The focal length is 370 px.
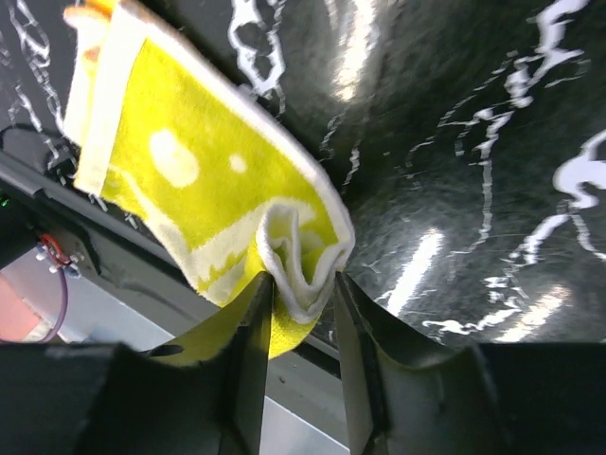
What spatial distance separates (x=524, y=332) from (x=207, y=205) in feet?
0.563

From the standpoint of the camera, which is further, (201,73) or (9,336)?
(9,336)

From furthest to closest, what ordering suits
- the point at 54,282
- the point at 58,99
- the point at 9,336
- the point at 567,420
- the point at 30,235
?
1. the point at 9,336
2. the point at 54,282
3. the point at 30,235
4. the point at 58,99
5. the point at 567,420

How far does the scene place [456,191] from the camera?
0.466 ft

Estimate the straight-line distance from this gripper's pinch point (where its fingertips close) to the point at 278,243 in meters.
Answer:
0.018

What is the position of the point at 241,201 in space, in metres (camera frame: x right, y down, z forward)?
(-0.034, -0.016, 0.194)

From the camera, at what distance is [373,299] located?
207 mm

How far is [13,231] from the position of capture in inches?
14.51

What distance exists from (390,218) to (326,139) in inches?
1.77

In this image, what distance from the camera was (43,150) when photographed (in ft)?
0.974

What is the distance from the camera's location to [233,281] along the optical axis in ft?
0.737

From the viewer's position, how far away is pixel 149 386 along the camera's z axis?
0.139 ft

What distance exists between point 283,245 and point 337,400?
208 millimetres

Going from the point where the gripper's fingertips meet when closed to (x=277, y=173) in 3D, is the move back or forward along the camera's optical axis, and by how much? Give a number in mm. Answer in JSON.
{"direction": "forward", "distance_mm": 22}

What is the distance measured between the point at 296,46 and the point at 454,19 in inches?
2.20

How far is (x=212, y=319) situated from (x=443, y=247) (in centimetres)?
10.8

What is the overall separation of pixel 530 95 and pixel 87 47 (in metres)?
0.197

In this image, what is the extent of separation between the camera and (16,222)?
14.57 inches

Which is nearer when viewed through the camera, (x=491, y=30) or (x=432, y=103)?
(x=491, y=30)

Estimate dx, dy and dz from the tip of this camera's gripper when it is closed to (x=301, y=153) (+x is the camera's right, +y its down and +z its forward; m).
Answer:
(0.000, -0.053, 0.010)

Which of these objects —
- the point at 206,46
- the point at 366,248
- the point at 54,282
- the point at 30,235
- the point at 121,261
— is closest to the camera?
the point at 206,46

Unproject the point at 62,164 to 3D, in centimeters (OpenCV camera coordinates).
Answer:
(-19.8, -5.4, 29.6)

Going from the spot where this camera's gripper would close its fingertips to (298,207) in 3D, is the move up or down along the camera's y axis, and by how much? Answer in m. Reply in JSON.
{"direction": "up", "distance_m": 0.031}

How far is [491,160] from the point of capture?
12.8 cm

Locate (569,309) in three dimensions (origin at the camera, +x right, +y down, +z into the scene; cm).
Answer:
(10.7, 3.2, 14.9)

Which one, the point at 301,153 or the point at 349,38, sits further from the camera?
the point at 301,153

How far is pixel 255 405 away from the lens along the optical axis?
10.1 cm
